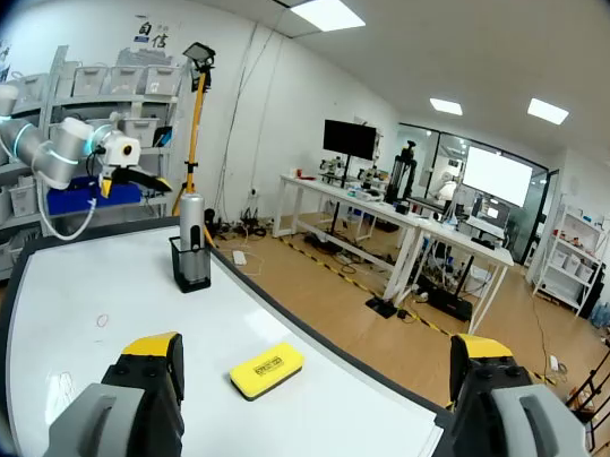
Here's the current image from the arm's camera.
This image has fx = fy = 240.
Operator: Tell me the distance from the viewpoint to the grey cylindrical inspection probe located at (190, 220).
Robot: ~0.409 meters
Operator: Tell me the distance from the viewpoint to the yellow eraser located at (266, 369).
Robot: ~0.286 meters
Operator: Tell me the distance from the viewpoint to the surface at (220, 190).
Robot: ~2.702 meters
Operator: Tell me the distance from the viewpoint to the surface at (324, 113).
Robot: ~3.478 meters
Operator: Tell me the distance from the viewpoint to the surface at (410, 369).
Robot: ~1.202 meters
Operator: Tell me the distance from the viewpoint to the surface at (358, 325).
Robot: ~1.590 meters
